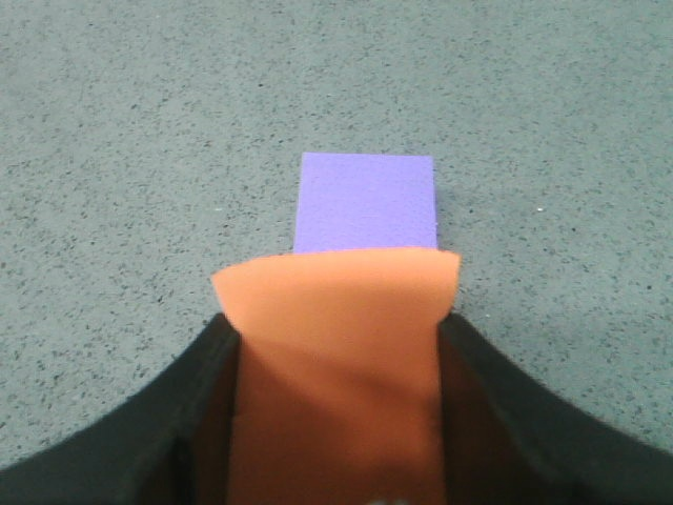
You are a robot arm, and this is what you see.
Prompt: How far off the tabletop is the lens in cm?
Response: It's 25.2 centimeters up.

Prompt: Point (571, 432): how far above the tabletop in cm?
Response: It's 17.6 centimeters up.

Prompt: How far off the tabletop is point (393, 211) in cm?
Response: Its height is 6.0 centimeters.

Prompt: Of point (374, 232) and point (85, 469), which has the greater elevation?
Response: It's point (85, 469).

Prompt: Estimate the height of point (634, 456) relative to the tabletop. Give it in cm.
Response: It's 18.0 centimeters up.

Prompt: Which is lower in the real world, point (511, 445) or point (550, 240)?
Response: It's point (550, 240).

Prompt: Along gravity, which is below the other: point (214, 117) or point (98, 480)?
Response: It's point (214, 117).

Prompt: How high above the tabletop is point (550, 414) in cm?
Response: Its height is 17.2 centimeters.

